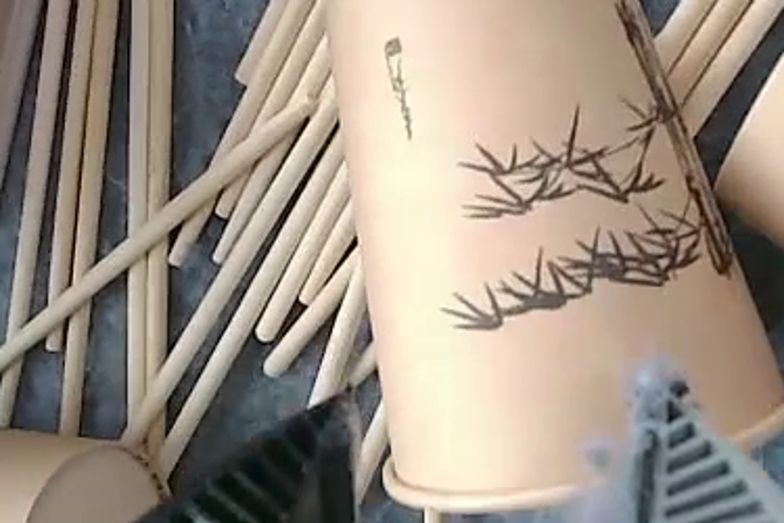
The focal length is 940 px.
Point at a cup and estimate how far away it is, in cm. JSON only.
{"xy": [550, 187], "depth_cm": 14.2}
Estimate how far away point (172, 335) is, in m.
0.253
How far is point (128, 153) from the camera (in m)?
0.251
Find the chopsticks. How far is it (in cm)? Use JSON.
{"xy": [145, 84], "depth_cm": 23.9}
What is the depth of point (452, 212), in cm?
14.7
